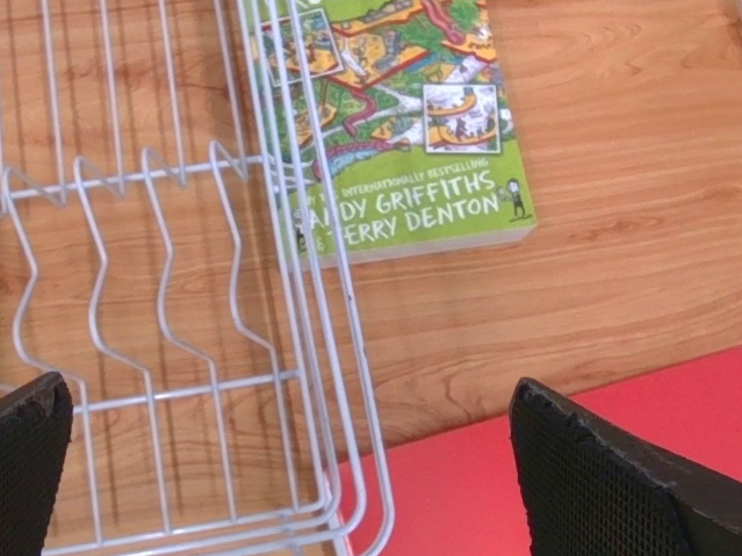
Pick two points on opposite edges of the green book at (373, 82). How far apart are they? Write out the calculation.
Real size ≈ 12.8 cm
Edge pixels: (261, 108), (495, 55)
Apparent size = √((495 - 261)² + (108 - 55)²) = 240 px
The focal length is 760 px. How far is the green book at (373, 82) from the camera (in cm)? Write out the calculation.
Distance from the camera = focal length · real size / apparent size = 760 · 12.8 / 240 = 40.5 cm
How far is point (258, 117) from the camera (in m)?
0.38
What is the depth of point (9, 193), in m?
0.38
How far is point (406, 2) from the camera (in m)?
0.40
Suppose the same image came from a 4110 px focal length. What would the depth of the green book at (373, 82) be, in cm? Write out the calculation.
Distance from the camera = focal length · real size / apparent size = 4110 · 12.8 / 240 = 219.2 cm
